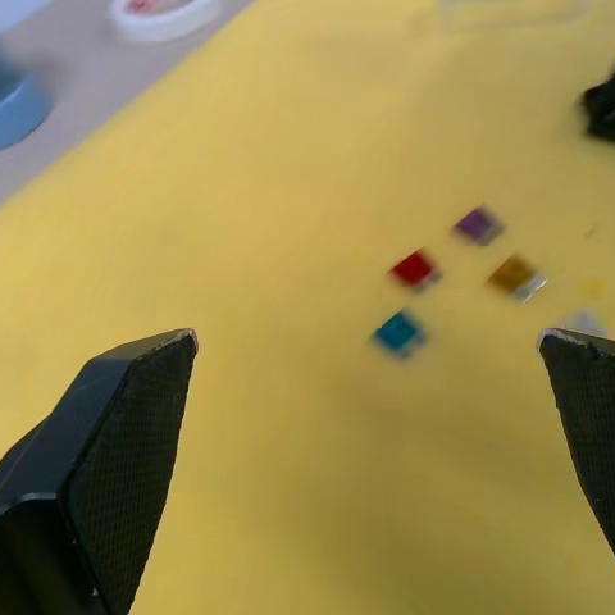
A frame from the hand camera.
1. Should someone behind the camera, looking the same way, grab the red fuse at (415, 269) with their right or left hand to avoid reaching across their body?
right
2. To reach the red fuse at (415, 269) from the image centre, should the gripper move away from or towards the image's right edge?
towards
